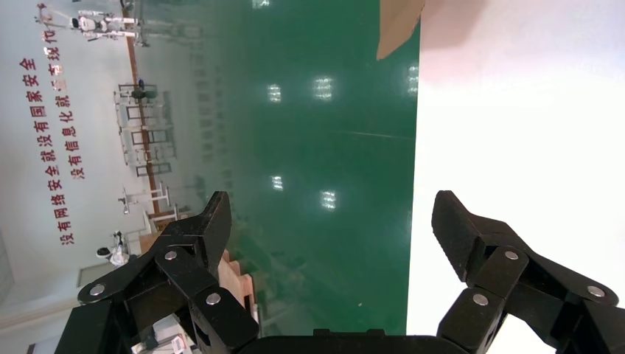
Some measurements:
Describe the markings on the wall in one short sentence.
The wall has two lines of red Chinese characters.
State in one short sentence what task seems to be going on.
No clear task is visible, as the gripper is open with nothing between its fingers.
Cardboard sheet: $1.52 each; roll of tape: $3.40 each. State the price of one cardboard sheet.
$1.52 each
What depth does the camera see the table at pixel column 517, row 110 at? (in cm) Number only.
25.9
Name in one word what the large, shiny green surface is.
Floor
